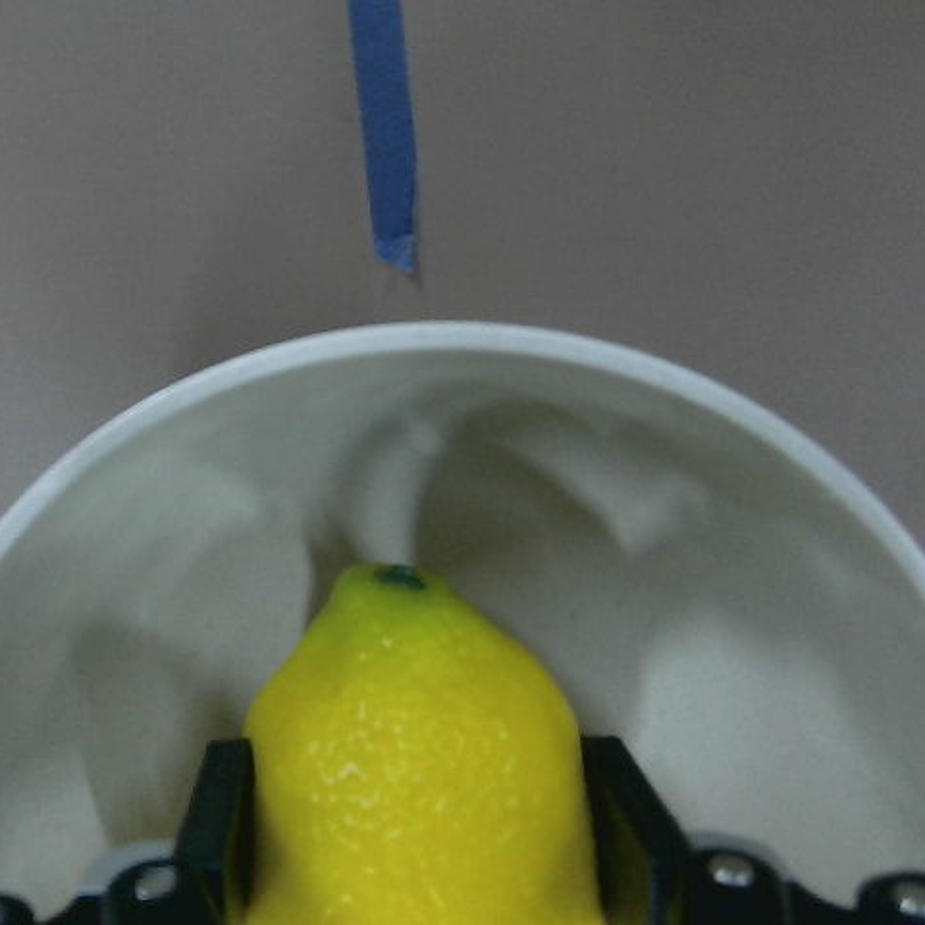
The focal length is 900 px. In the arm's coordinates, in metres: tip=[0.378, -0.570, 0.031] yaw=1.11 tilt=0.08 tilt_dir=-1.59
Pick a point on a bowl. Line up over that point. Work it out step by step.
Bowl: at (735, 615)
Spot straight below the gripper: (412, 785)
Gap right in the picture: about 0.058 m
Gap up in the picture: about 0.030 m
Picture right, in the arm's axes = (cos(yaw), sin(yaw)) = (cos(1.11), sin(1.11)) = (0.445, 0.896)
Picture up, in the arm's axes = (-sin(yaw), cos(yaw)) = (-0.896, 0.445)
Move = gap right * picture right + gap up * picture up = 0.058 * (0.445, 0.896) + 0.030 * (-0.896, 0.445) = (-0.001, 0.065) m
New position = tip + move = (0.378, -0.570) + (-0.001, 0.065) = (0.377, -0.505) m
Distance to move = sqrt((-0.001)^2 + 0.065^2) = 0.065 m
Lined up before moving (within 0.02 m)? 0.065 >= 0.02, so no
